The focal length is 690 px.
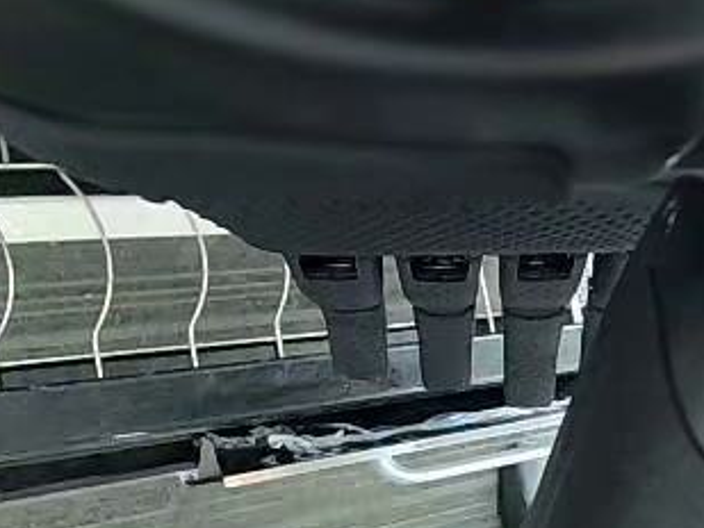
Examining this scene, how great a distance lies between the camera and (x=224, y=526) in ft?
2.434

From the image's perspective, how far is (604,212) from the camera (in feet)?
0.262

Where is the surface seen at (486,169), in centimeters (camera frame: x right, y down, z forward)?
(1.2, -0.9, 6.3)

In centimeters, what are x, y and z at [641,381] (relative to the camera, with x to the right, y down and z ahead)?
(2.8, 1.1, 6.2)

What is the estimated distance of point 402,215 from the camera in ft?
0.293

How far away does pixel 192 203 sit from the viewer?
7.9cm

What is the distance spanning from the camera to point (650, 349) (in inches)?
2.39

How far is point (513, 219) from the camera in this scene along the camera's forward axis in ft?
0.278

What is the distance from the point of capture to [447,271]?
124 mm

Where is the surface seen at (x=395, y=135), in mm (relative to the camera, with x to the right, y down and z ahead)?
(4, -10, 60)

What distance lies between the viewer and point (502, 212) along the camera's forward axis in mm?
81

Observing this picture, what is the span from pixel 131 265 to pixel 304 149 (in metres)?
0.774

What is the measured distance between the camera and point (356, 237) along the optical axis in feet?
0.316

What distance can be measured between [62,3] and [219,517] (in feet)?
2.479

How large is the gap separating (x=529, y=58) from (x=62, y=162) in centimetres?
4.4

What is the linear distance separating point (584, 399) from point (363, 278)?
0.066m
